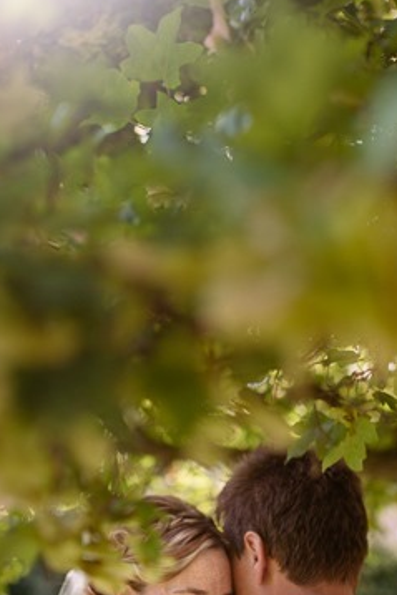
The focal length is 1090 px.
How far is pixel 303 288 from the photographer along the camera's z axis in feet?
1.64

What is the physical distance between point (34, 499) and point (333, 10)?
1393 millimetres

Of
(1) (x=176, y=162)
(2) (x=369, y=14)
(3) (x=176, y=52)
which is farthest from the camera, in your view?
(2) (x=369, y=14)

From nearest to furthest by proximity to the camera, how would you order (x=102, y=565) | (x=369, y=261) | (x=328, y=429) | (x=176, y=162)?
1. (x=369, y=261)
2. (x=176, y=162)
3. (x=102, y=565)
4. (x=328, y=429)

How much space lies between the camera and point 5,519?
3.77 m

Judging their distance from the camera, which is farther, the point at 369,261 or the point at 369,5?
the point at 369,5

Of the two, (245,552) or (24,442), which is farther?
(245,552)

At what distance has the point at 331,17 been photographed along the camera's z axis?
199 cm

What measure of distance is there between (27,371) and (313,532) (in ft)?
7.05

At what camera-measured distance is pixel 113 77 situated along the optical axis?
124 centimetres

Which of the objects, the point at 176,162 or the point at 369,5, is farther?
the point at 369,5

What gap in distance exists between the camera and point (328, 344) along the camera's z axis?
1489mm

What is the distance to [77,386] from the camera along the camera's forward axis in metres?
0.59

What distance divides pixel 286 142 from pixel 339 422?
145cm

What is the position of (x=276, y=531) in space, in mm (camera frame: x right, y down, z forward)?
(194, 579, 2718)

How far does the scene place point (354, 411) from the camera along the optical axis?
6.57ft

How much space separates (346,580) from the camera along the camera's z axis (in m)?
2.63

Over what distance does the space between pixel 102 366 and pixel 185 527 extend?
2643mm

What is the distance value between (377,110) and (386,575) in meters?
18.0

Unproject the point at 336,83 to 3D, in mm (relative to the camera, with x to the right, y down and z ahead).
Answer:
(79, -123, 624)

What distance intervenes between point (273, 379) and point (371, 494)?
3.35 meters

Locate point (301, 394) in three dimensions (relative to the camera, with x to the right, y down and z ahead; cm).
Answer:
(16, 15, 173)

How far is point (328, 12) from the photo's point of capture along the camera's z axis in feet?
6.40
